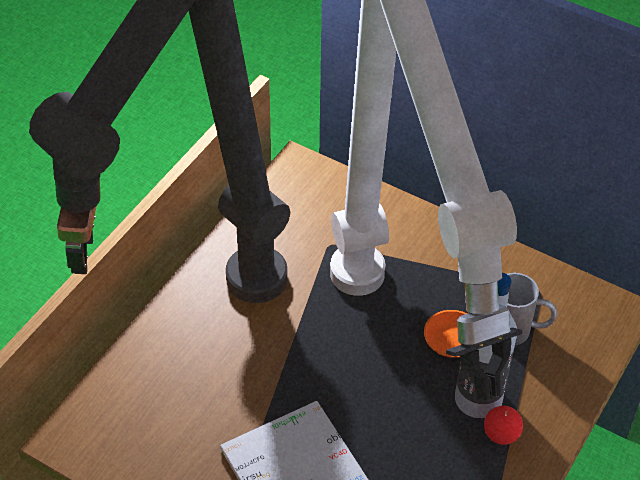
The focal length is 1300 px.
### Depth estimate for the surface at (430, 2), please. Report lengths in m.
2.20

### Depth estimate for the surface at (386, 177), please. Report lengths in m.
2.58

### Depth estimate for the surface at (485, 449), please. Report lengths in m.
2.02

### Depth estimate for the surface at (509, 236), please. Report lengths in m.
1.61

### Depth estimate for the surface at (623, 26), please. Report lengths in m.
2.03

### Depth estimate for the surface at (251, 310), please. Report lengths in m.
2.19

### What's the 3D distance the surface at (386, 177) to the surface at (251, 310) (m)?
0.52

